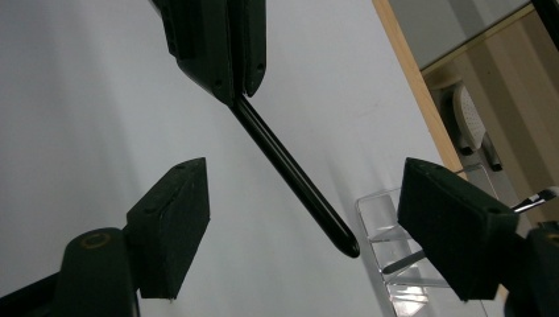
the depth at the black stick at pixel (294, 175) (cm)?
about 10.2 cm
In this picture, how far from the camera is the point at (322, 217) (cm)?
about 9.8 cm
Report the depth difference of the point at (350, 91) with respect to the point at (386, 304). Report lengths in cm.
about 7.5 cm
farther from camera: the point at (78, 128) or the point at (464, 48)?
the point at (464, 48)
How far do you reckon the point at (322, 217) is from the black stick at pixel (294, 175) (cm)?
about 1.7 cm
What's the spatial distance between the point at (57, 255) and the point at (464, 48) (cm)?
about 152.4 cm
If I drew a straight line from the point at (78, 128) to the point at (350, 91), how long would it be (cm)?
about 27.8 cm
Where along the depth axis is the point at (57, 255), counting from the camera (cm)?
about 16.1 cm
